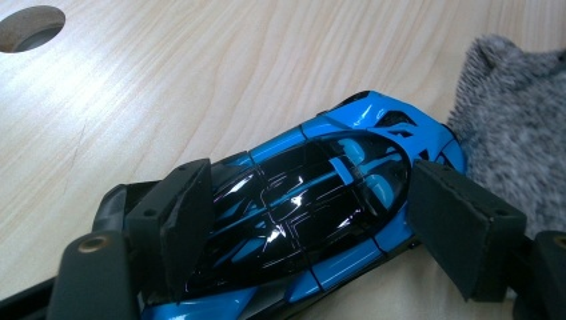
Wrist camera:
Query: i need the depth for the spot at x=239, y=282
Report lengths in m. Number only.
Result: 0.096
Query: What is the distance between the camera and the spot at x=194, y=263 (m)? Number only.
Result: 0.076
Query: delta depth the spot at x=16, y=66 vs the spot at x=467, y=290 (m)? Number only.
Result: 0.115
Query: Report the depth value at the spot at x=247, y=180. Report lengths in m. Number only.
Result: 0.103
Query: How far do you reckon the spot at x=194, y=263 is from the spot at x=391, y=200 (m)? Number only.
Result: 0.070
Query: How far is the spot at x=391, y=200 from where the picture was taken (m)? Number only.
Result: 0.105
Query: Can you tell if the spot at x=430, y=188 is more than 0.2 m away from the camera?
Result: nope
